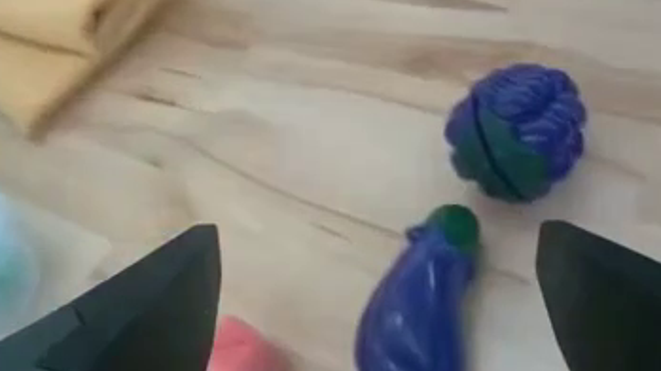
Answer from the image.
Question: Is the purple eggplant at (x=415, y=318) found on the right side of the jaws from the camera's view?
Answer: Yep.

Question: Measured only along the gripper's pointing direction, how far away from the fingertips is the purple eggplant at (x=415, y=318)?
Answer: 2.7in.

